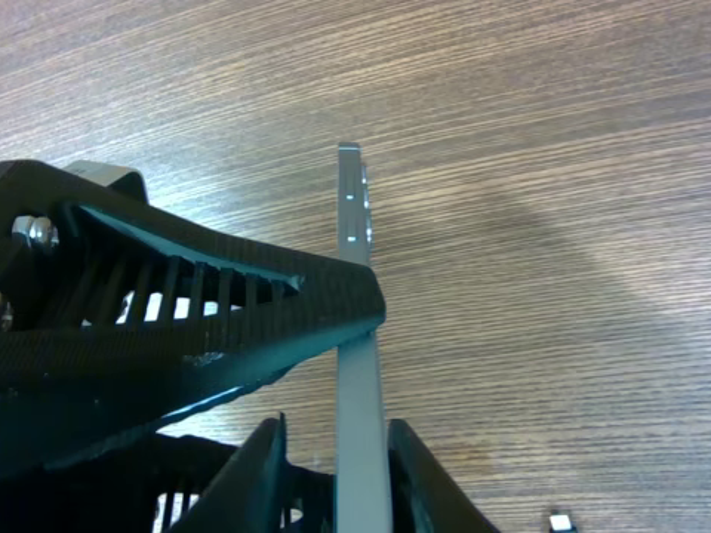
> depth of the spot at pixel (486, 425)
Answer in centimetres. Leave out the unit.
23.8
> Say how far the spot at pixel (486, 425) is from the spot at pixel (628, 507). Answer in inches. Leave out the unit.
2.7
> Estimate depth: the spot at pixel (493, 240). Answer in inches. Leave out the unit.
9.8
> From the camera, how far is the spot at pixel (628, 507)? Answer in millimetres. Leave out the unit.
223
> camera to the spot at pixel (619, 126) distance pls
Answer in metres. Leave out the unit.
0.244
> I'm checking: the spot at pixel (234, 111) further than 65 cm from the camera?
No.
